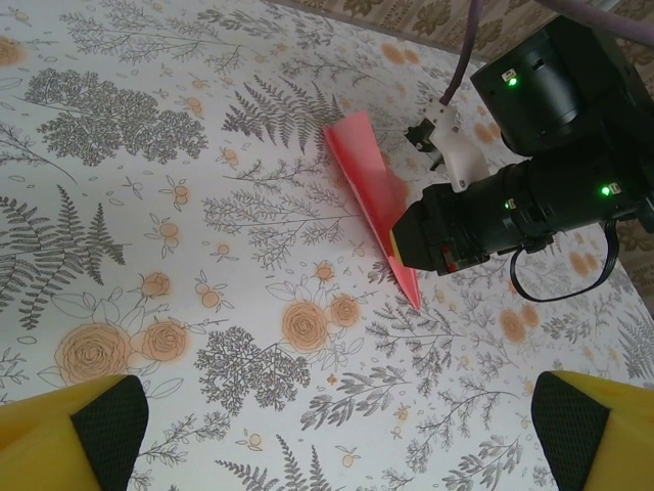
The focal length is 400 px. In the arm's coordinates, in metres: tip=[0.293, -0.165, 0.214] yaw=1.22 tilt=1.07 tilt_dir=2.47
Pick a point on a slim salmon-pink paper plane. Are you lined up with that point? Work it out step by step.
Slim salmon-pink paper plane: at (368, 184)
Going straight down, the gripper lands at: (179, 446)
Error right in the picture ≈ 0.137 m
Error up in the picture ≈ 0.237 m
Picture right, in the arm's axes = (cos(yaw), sin(yaw)) = (cos(1.22), sin(1.22)) = (0.344, 0.939)
Picture up, in the arm's axes = (-sin(yaw), cos(yaw)) = (-0.939, 0.344)
Move = error right × picture right + error up × picture up = 0.137 × (0.344, 0.939) + 0.237 × (-0.939, 0.344) = (-0.175, 0.210) m
Target = tip + move = (0.293, -0.165) + (-0.175, 0.210) = (0.118, 0.045) m
Length of the move = √((-0.175)² + 0.210²) = 0.273 m
Lined up (within 0.02 m)? 0.273 ≥ 0.02, so no
